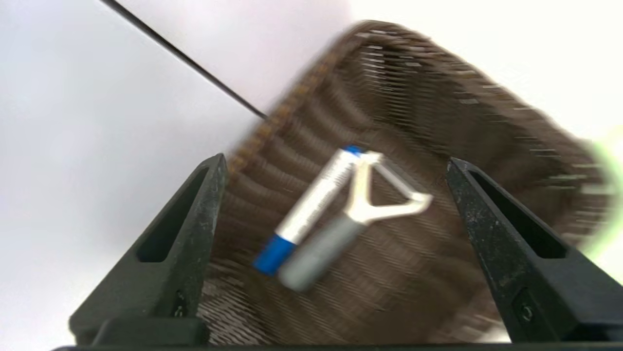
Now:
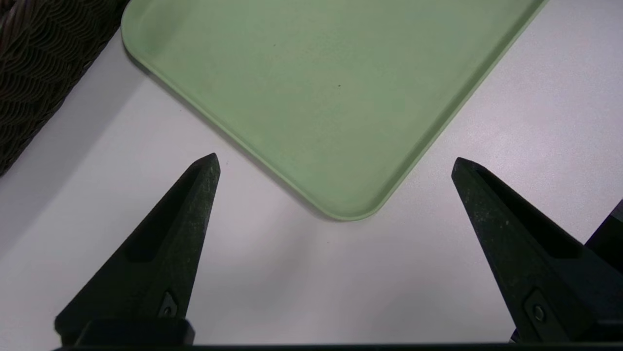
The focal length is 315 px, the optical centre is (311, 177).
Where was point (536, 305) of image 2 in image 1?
on the gripper
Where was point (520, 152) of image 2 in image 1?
out of view
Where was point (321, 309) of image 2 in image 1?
out of view
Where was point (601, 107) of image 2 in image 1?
out of view
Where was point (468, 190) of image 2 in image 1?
on the gripper
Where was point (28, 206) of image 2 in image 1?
out of view
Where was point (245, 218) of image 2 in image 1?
out of view
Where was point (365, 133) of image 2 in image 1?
out of view
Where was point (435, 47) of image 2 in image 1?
out of view
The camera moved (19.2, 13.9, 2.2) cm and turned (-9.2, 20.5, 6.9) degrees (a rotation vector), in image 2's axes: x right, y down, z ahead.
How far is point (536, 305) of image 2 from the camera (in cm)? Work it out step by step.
In image 1: it moves with the camera, so can't triangulate
Estimated depth ~ 7.7 cm
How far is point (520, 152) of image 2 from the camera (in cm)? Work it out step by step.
In image 1: out of view, so can't triangulate
Estimated depth ~ 24.9 cm
